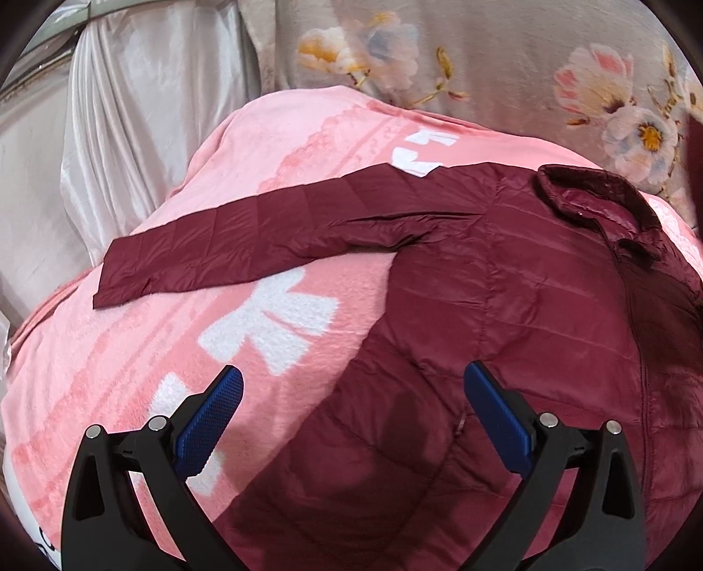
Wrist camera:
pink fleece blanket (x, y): 132,352
